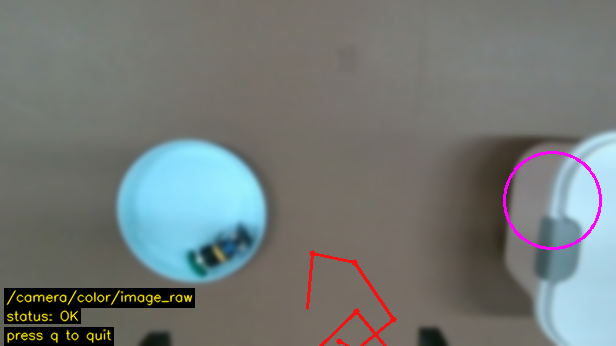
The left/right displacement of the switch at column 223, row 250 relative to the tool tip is 11.5 centimeters left.
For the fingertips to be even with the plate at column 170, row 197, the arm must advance 37.4 centimeters.
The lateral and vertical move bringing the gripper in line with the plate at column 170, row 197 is 18.9 centimeters left and 0.7 centimeters up.
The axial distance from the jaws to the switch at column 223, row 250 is 34.7 centimeters.
